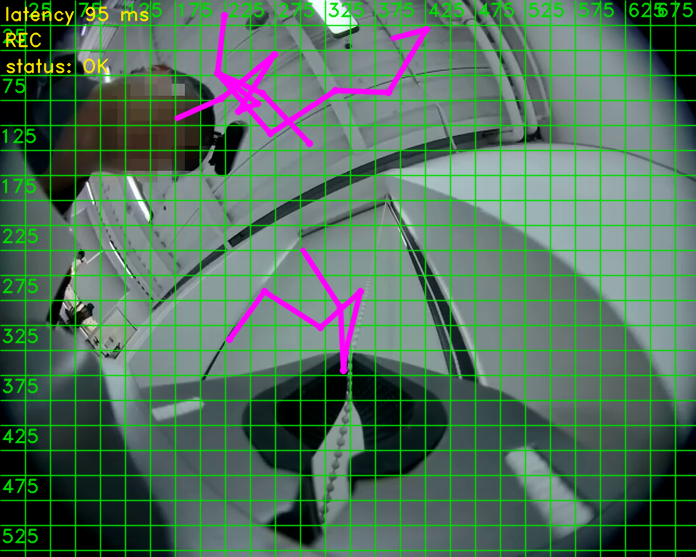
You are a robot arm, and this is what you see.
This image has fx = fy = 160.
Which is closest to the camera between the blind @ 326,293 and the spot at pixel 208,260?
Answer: the blind @ 326,293
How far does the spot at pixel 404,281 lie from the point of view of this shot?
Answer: 40.9 cm
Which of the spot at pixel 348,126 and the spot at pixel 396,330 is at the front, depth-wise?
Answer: the spot at pixel 396,330
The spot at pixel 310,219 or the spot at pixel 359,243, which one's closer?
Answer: the spot at pixel 359,243
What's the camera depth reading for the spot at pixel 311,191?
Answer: 119.1 cm
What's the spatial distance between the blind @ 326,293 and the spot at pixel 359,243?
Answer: 29.7 cm
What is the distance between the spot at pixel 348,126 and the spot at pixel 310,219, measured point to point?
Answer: 73.8 cm
